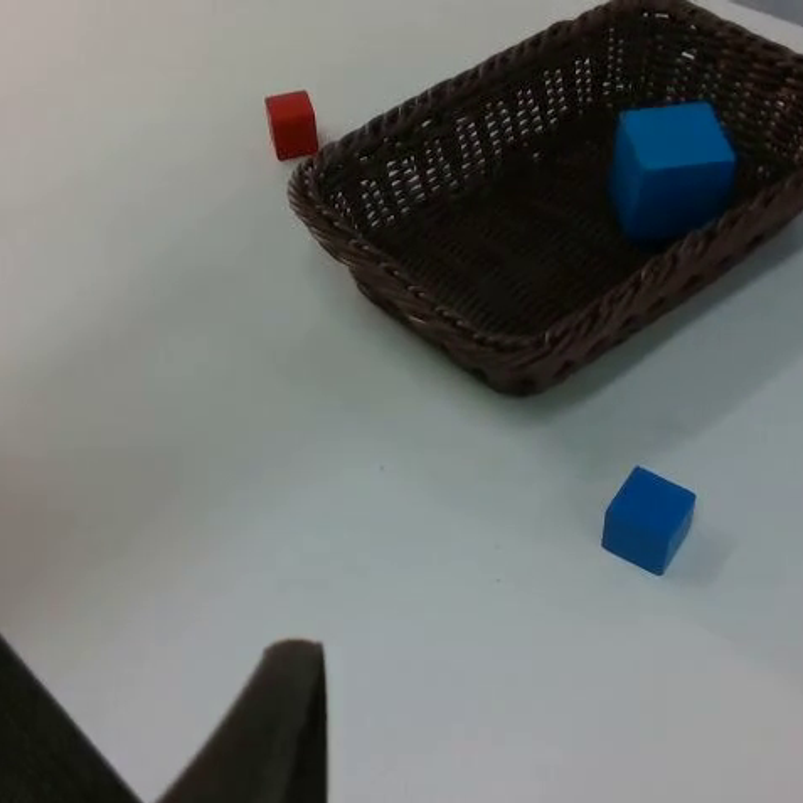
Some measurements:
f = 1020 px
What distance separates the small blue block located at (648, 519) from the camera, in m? approx. 0.428 m
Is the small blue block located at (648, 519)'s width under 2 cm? nope
